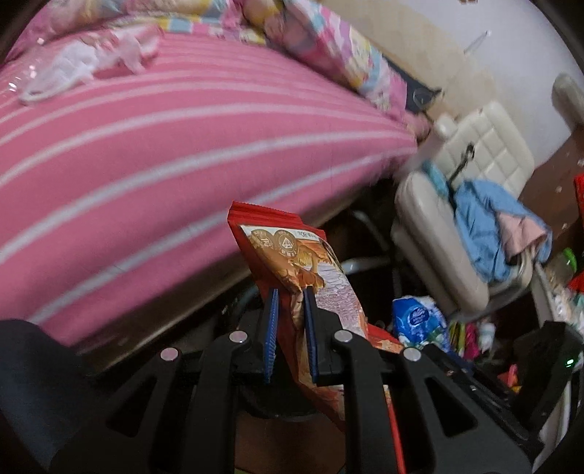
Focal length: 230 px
Point to the pink striped sheet. -> column 165, row 146
